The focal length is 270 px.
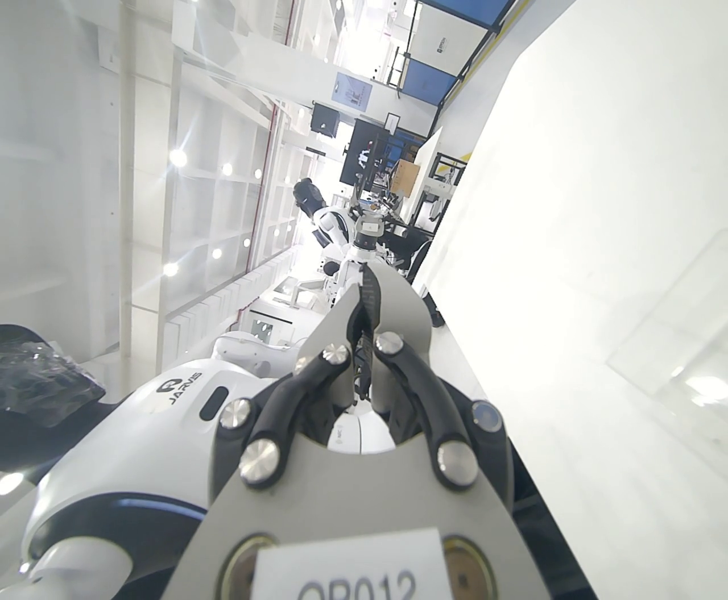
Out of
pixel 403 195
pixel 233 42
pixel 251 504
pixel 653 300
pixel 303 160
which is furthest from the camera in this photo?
pixel 303 160

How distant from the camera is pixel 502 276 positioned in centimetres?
37.7

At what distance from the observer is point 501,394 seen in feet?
0.984

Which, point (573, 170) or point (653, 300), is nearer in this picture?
point (653, 300)

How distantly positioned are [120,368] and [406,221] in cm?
415.7

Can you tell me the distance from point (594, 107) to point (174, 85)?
11.653 ft

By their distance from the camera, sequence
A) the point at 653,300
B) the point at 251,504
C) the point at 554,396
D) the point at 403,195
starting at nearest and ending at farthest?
1. the point at 251,504
2. the point at 653,300
3. the point at 554,396
4. the point at 403,195

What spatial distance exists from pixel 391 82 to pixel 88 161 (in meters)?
4.516

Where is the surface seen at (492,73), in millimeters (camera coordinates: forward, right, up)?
(2735, 1330, 2280)

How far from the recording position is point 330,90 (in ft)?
11.187

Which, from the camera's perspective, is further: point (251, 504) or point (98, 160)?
point (98, 160)

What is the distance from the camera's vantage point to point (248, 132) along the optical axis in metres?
4.205

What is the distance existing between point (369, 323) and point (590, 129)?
0.381 m

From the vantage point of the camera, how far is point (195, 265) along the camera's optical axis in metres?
3.999

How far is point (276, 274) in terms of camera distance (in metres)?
5.729

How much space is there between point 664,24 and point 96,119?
3.872m

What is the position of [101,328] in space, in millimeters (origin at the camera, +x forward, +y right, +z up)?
(3136, -3335, -532)

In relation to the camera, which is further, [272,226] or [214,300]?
[272,226]

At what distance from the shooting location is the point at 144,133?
101.12 inches

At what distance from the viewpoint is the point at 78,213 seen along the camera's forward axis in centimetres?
253.1

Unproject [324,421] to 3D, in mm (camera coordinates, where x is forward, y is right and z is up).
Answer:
(82, -14, -44)

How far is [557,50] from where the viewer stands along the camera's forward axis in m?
0.432

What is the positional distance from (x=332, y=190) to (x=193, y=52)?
2940 mm
